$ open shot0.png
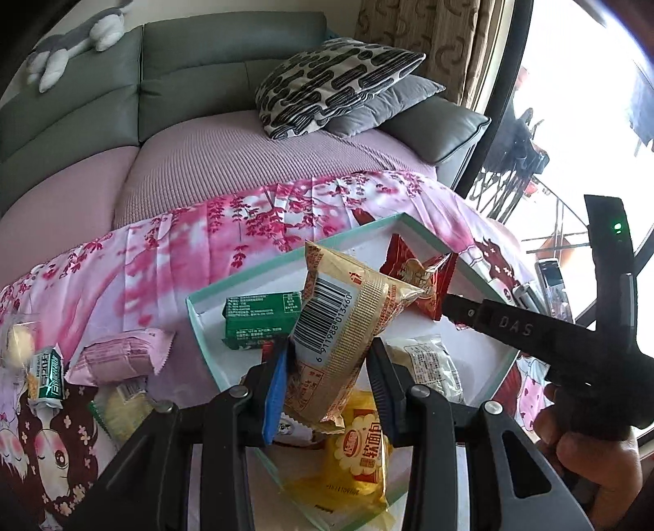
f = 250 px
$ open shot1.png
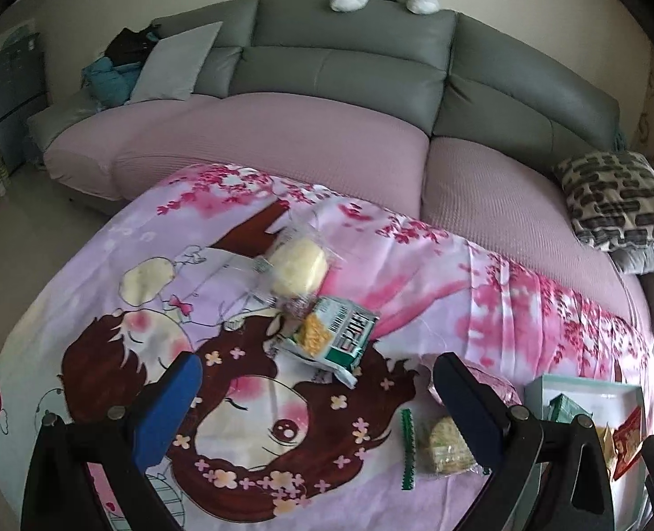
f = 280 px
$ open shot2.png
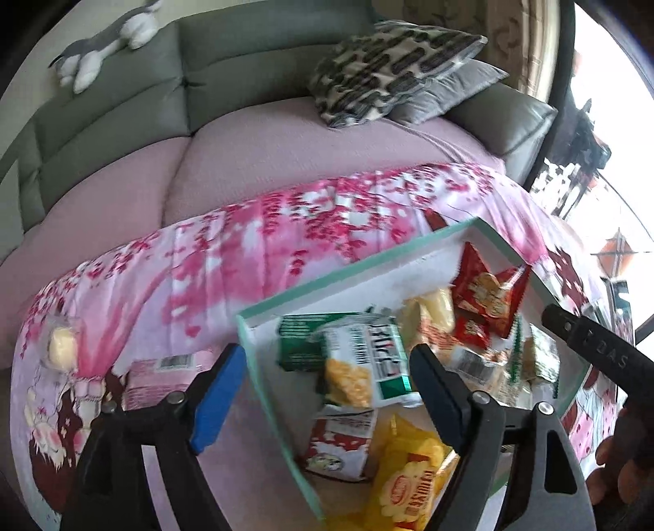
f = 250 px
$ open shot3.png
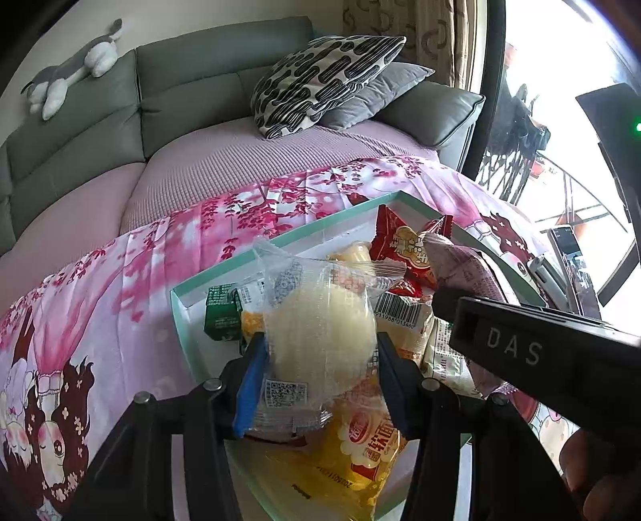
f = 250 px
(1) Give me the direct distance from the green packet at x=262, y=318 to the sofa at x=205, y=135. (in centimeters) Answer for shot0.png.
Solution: About 55.1 cm.
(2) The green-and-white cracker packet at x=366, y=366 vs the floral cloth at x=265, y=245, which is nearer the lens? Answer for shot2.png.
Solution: The green-and-white cracker packet.
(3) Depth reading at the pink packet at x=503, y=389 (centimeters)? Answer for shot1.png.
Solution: About 16.7 cm.
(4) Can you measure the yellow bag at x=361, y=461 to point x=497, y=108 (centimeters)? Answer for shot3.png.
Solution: About 134.9 cm.
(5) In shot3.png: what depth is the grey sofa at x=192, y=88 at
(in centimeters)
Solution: About 61.7 cm.
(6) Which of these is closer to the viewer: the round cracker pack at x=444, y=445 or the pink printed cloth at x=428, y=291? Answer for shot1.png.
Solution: The round cracker pack.
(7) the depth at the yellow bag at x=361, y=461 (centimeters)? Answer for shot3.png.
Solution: About 9.4 cm.
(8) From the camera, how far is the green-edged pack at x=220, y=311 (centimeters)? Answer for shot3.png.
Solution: About 18.2 cm.
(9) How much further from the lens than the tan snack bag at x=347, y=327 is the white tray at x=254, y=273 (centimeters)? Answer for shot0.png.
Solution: About 13.0 cm.
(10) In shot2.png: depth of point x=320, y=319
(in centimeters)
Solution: About 19.6 cm.
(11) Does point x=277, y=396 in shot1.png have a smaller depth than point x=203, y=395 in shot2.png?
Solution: Nope.
